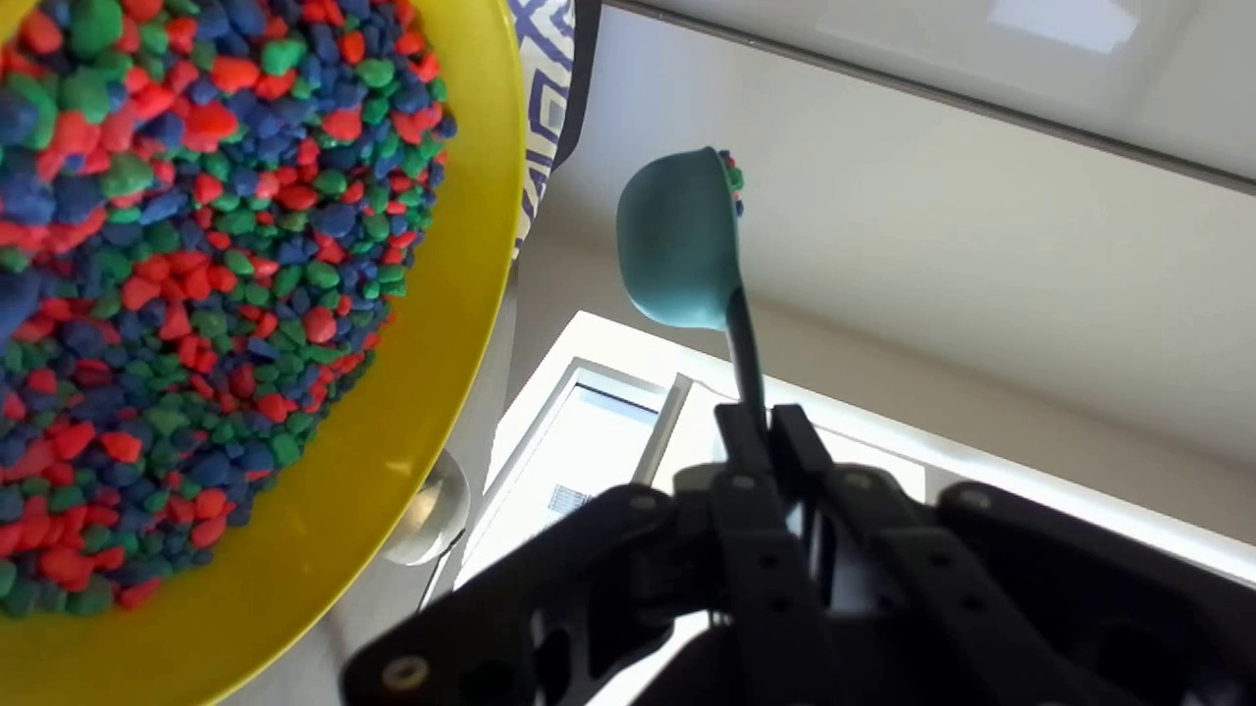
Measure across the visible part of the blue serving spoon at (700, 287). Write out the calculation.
True size ≈ 3.2 cm
Edges: (628, 294), (742, 283)
Apparent size = sqrt((742 - 628)^2 + (294 - 283)^2) = 115 px
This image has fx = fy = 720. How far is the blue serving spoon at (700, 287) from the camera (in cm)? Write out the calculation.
Distance = focal length * true size / apparent size = 720 * 3.2 / 115 = 20.0 cm
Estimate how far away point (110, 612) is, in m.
0.16
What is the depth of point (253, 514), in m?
0.20
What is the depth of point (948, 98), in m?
1.42
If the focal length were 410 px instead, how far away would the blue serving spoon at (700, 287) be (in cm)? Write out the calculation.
Distance = focal length * true size / apparent size = 410 * 3.2 / 115 = 11.4 cm
